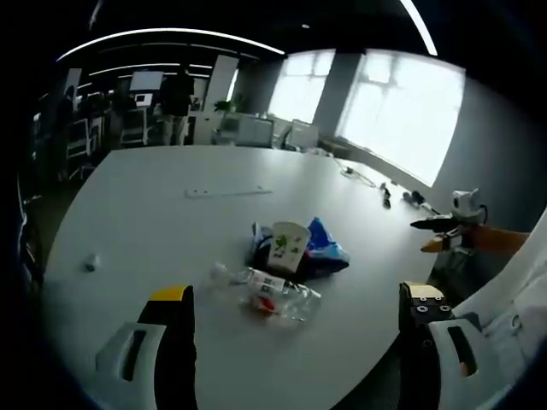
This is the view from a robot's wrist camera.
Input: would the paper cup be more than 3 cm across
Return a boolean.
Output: true
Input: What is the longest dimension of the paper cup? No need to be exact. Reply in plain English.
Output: That's around 8 cm.
